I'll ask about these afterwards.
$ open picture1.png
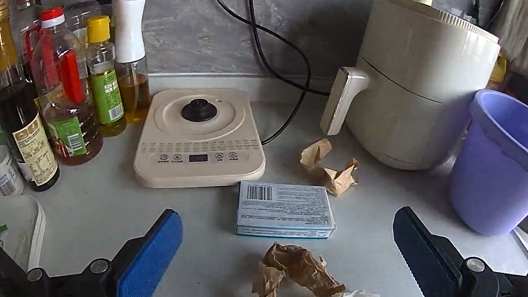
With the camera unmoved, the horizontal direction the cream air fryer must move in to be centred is left.
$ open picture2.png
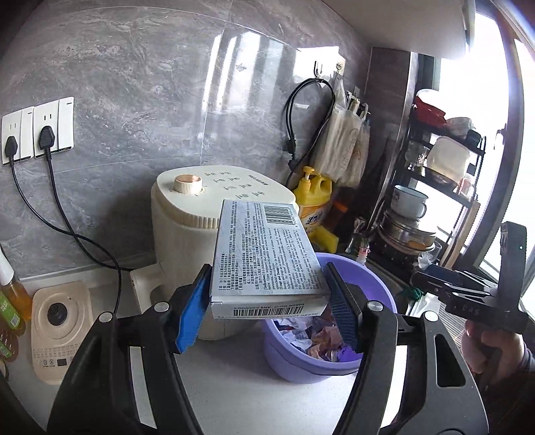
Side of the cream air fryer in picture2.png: left.
